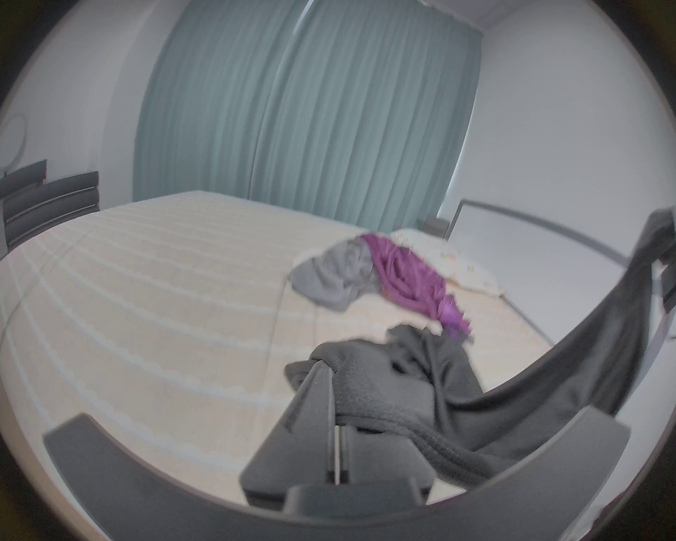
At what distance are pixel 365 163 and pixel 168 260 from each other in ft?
4.83

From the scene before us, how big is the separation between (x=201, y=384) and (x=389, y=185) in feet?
5.42

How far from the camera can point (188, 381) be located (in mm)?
158

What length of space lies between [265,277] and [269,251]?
0.473ft

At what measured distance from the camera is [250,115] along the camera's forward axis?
3.724 ft

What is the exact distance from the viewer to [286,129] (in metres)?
1.22

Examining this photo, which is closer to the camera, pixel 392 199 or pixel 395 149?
pixel 395 149

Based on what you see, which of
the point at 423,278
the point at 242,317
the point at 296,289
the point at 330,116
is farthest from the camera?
the point at 330,116

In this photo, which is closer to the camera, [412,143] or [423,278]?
[423,278]

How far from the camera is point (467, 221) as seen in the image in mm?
1090

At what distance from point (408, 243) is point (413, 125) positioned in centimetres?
107.4

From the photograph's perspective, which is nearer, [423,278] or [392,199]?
[423,278]

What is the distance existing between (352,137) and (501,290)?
1.47 metres

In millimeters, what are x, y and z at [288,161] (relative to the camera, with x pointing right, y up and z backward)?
(-403, 899, -1338)

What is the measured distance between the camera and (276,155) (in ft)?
4.30

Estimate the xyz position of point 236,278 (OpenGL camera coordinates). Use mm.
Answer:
(-217, -16, -361)

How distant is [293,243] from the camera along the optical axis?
2.053ft

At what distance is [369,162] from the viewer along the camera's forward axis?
4.437 ft

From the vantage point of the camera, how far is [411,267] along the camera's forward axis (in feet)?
1.41

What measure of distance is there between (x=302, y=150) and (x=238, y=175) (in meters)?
0.60

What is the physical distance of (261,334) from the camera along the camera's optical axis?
0.26m

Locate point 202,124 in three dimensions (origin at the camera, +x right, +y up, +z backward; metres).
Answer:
(-1.208, 1.314, -1.118)

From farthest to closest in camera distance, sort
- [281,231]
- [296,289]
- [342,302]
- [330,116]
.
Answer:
[330,116] → [281,231] → [296,289] → [342,302]
